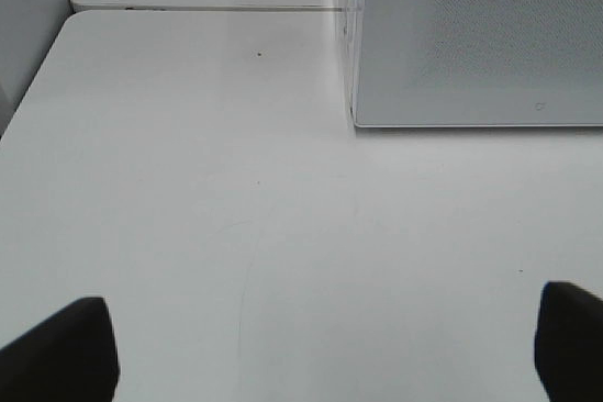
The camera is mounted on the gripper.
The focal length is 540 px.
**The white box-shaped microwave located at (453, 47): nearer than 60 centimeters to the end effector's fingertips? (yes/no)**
Yes

